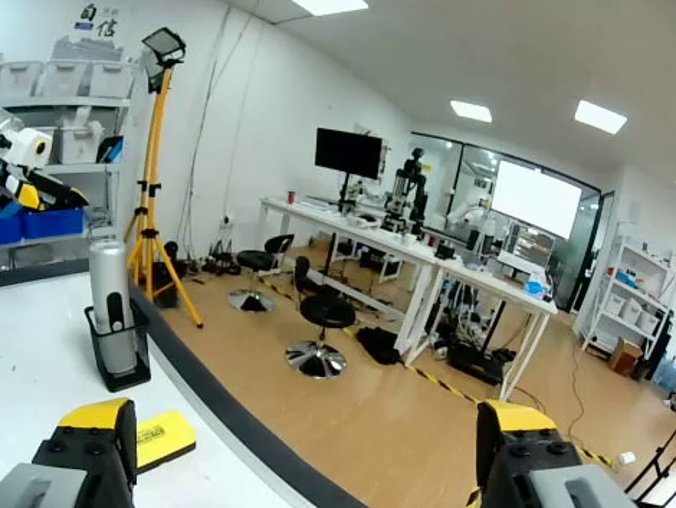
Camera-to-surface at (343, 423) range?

130 cm

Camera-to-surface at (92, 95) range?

115 cm

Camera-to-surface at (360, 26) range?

250 cm

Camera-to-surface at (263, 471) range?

27 cm

